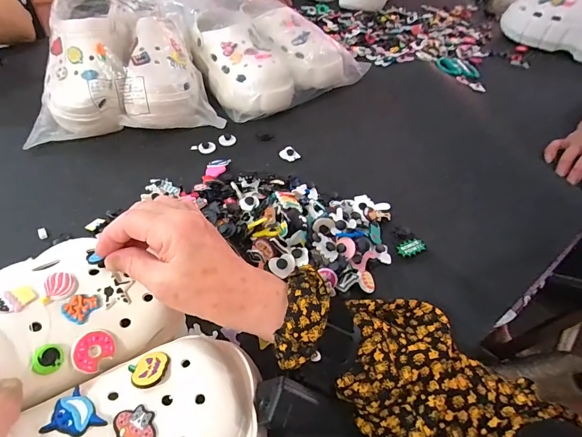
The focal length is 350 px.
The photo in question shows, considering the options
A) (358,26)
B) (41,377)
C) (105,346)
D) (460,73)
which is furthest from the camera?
(358,26)

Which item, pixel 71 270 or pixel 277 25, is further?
pixel 277 25

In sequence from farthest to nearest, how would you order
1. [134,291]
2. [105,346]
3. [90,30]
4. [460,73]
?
[460,73], [90,30], [134,291], [105,346]

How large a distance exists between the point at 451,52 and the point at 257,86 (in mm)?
555

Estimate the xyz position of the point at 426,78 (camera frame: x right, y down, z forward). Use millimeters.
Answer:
(280, -292, 757)

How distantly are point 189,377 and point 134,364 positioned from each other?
0.132 feet

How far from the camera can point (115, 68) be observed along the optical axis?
0.49m

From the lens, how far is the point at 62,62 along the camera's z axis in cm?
49.6

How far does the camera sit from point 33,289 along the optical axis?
23.5 centimetres

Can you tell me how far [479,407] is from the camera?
258 millimetres

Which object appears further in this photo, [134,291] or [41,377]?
[134,291]

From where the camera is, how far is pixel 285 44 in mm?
648

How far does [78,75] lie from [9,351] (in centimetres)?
42.7

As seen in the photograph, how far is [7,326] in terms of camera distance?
0.21 metres

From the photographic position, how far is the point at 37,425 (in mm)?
184

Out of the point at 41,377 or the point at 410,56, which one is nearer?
the point at 41,377

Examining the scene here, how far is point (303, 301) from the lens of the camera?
24.9cm

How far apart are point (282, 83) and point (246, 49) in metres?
0.09

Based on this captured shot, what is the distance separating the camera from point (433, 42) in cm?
90.3

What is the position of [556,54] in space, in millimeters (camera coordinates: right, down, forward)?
(631, -394, 898)

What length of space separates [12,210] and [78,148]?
0.14 m

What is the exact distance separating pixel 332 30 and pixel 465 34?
1.195 feet

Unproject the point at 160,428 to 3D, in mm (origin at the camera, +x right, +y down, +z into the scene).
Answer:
(-82, 130, 210)
